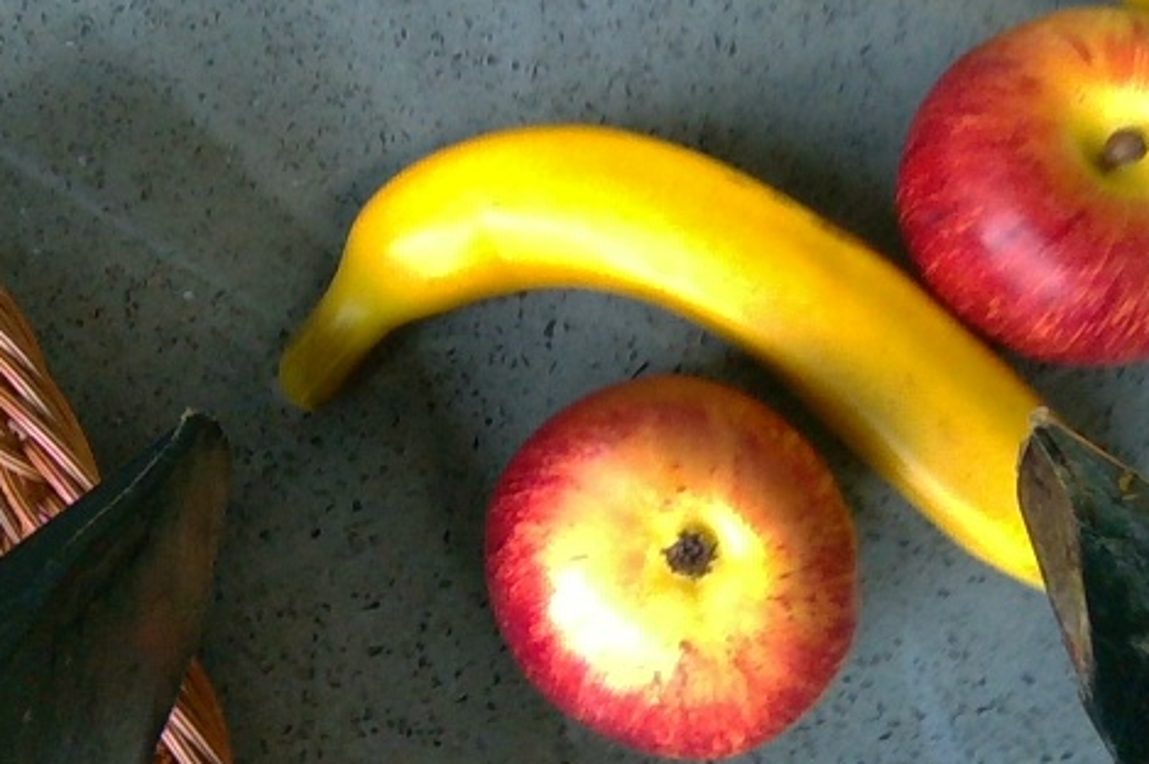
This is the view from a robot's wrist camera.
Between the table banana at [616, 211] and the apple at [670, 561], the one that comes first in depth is the apple.
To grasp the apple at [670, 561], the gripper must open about 7 centimetres.
